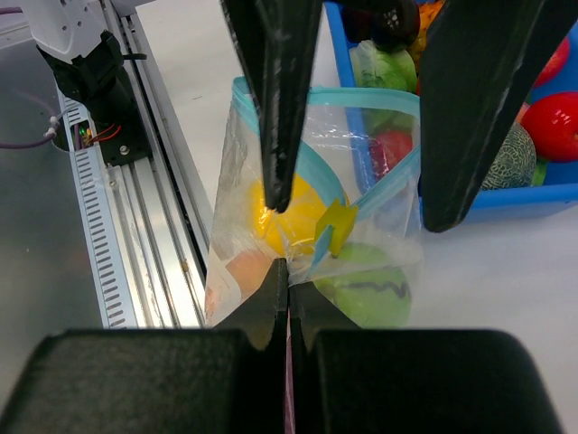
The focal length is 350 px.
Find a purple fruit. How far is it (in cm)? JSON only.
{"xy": [394, 29], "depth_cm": 44.2}
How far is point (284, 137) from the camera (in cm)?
8.2
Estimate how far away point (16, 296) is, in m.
0.452
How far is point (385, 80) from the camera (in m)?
0.432
